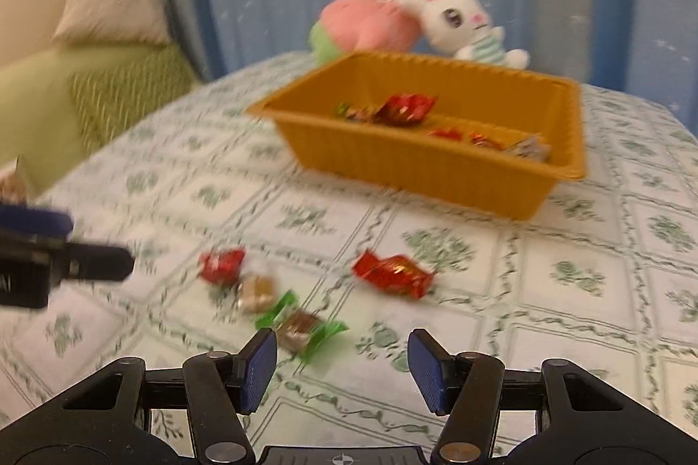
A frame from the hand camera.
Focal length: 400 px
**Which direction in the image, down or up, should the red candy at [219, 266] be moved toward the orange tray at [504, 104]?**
up

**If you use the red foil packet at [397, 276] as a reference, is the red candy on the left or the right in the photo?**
left

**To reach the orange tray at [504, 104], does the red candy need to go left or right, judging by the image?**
right

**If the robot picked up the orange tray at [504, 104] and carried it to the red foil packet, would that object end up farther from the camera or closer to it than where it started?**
closer

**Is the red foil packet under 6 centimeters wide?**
Yes.

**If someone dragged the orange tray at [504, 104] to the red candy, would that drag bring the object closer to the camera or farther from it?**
closer

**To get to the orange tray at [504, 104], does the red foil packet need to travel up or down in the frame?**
up

